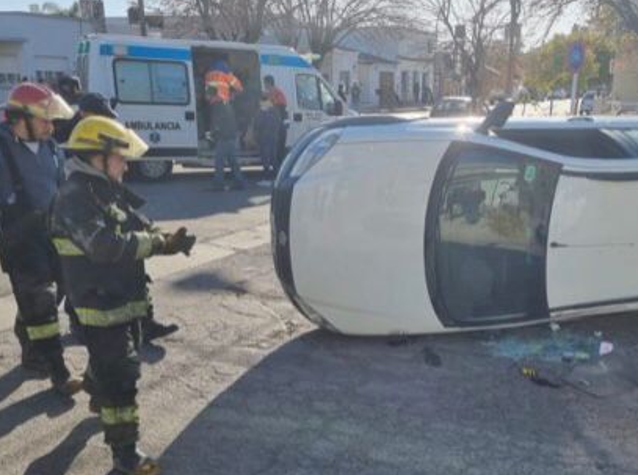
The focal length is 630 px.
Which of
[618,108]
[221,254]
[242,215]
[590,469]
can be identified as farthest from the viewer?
[618,108]

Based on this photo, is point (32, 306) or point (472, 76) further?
point (472, 76)

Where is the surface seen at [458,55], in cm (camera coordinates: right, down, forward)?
(758, -976, 3432)

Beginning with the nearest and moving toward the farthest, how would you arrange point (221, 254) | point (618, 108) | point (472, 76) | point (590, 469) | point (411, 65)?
1. point (590, 469)
2. point (221, 254)
3. point (618, 108)
4. point (472, 76)
5. point (411, 65)

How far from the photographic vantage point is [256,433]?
3476 millimetres

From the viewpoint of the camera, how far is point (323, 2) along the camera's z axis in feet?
96.8

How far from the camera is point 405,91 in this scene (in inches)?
2093

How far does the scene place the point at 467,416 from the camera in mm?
3587

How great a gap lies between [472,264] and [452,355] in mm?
674

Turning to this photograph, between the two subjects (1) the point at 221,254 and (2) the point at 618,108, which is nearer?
(1) the point at 221,254

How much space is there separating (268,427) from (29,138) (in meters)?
2.26

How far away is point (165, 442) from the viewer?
342 centimetres

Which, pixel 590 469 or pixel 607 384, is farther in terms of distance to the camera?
pixel 607 384

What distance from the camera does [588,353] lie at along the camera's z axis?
4.35 meters

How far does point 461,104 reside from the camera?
76.2ft

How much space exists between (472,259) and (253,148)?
32.6 ft

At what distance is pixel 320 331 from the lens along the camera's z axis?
197 inches

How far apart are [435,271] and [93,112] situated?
2.77 metres

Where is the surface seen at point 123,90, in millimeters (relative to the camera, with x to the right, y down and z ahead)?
(-3551, -2671, 12304)

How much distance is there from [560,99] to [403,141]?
5784 cm

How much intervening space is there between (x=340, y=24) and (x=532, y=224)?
28.1m

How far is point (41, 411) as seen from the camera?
3.80 metres

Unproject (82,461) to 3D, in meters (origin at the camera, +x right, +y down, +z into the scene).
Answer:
(-1.19, 1.14, 3.26)
